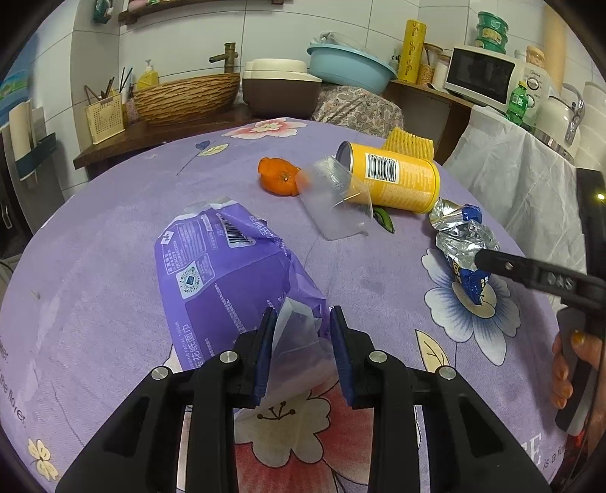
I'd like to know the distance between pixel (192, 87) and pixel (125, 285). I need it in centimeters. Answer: 61.0
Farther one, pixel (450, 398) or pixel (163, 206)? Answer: pixel (163, 206)
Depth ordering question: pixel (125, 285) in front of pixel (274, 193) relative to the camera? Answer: yes
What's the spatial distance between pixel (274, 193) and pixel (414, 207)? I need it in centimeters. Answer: 16.0
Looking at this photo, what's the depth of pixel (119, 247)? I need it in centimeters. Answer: 17.0
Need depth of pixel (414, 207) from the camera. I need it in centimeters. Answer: 23.8
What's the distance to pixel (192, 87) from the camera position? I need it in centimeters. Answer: 46.9
